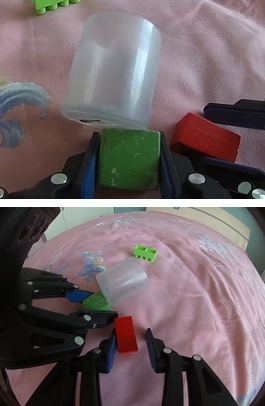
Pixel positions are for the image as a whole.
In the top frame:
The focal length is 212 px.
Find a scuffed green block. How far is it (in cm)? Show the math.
Pixel: (129, 158)
Edge pixels: (98, 157), (159, 161)
Size in pixels = √((159 - 98)² + (161 - 157)²) = 61 px
Real size ≈ 2.8 cm
Distance from the camera = focal length × real size / size in pixels = 212 × 2.8 / 61 = 9.7 cm
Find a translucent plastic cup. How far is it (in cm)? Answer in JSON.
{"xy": [112, 72], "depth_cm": 9.7}
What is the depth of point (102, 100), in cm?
9.3
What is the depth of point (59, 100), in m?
0.12
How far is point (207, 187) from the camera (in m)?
0.07
